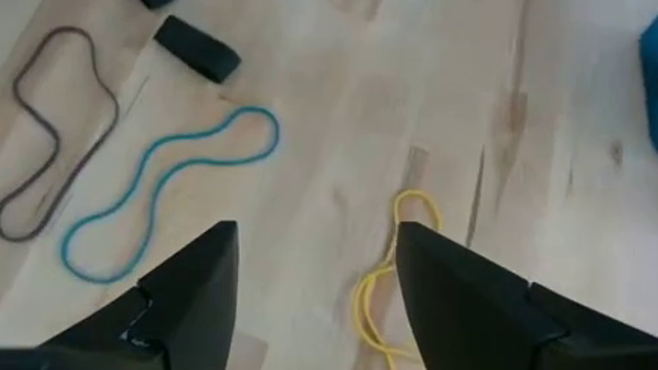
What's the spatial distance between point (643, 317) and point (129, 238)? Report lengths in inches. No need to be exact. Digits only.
11
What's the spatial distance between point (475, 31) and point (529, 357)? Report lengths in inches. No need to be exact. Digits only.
13
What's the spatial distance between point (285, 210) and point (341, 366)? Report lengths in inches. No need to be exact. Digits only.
3
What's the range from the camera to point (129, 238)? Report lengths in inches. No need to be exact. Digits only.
10
